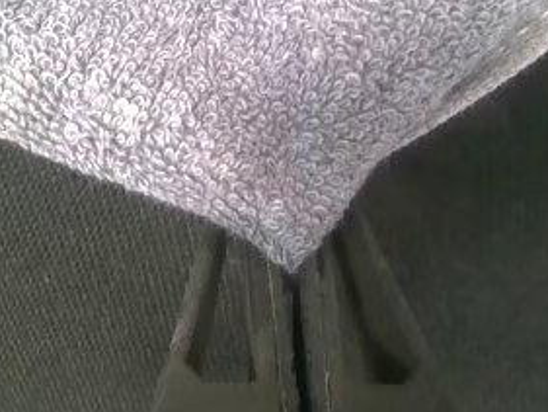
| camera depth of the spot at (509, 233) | 0.140 metres |
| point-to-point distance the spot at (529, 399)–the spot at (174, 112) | 0.117 metres |
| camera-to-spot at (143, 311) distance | 0.147 metres |
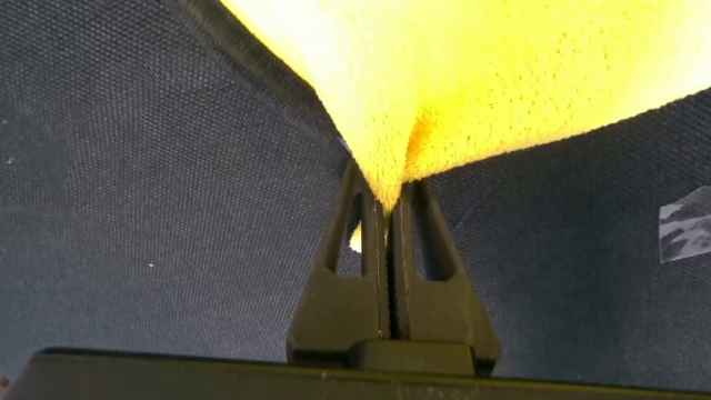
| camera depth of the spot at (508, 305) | 0.169 metres |
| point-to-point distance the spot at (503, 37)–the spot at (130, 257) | 0.186 metres |
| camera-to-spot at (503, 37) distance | 0.111 metres |
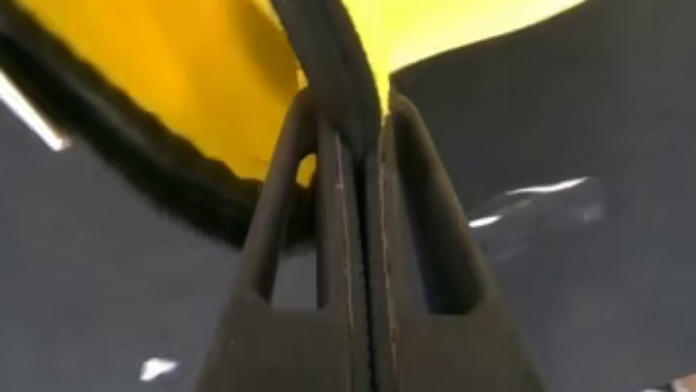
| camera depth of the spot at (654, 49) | 0.262 metres |
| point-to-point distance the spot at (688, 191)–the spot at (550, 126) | 0.077 metres |
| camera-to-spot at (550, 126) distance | 0.273 metres |
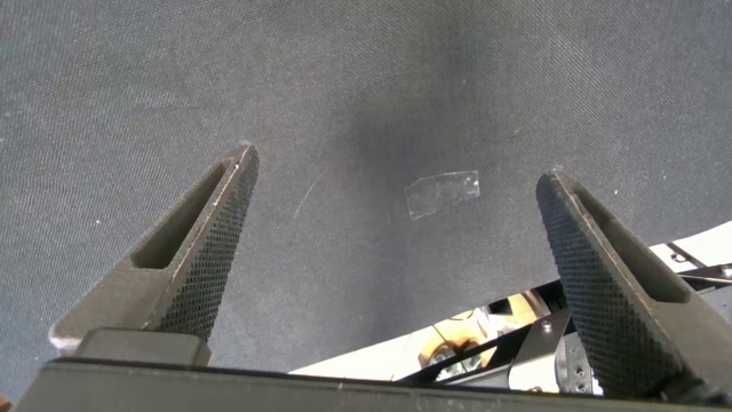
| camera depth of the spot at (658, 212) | 0.331 metres |
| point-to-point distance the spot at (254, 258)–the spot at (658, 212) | 0.358 metres |
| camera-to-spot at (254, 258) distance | 0.292 metres |
